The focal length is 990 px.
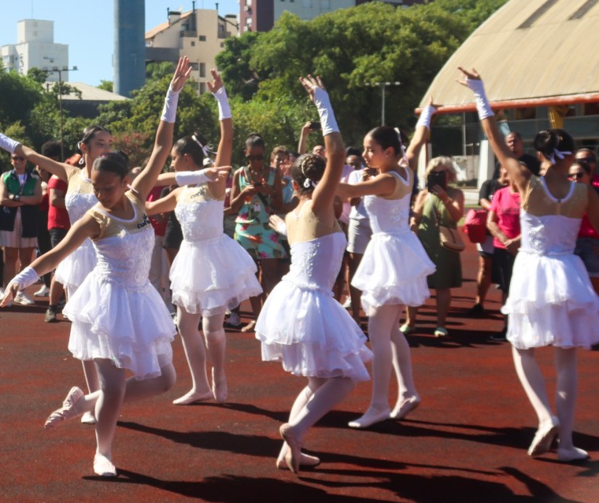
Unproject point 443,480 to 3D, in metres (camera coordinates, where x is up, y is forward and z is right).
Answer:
(-1.36, 5.83, 0.85)

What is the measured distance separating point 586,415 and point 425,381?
170 centimetres

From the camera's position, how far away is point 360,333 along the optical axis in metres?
6.00

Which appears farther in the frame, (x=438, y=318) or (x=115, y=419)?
(x=438, y=318)

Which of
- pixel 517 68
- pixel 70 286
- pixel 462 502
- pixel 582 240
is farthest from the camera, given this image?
pixel 517 68

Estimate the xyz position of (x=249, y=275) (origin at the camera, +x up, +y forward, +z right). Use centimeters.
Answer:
(-19, 797, -40)

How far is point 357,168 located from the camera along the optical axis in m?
13.0

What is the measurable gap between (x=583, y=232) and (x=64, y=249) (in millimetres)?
6749

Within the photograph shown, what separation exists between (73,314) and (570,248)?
3.17 meters

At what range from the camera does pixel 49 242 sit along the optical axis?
49.5 feet

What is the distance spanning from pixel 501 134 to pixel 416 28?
2683 inches

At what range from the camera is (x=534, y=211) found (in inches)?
250

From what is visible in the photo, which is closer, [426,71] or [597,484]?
[597,484]

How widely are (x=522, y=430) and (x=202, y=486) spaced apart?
98.7 inches

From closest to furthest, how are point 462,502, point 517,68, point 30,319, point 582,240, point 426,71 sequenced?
point 462,502 → point 582,240 → point 30,319 → point 517,68 → point 426,71

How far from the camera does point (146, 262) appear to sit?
601 cm

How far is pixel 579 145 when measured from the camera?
45032mm

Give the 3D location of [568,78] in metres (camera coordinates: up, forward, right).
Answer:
(6.87, 38.86, 10.68)

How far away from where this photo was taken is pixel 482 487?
568 centimetres

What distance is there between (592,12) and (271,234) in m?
33.6

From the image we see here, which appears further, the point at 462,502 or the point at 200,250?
the point at 200,250

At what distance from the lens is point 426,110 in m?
8.38

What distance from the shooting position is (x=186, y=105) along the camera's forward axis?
71984 mm
